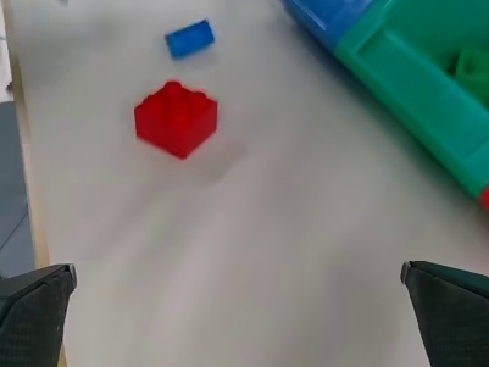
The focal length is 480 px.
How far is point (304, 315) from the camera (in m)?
0.200
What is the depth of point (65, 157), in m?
0.263
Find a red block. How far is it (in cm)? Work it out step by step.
Pixel: (174, 118)
Opposite edges: (143, 101), (209, 134)
Apparent size = √((209 − 143)² + (134 − 101)²) = 74 px
Real size ≈ 4.0 cm
Distance from the camera = focal length × real size / apparent size = 480 × 4.0 / 74 = 25.9 cm
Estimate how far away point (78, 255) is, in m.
0.222
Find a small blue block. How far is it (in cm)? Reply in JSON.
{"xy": [185, 40], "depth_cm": 30.6}
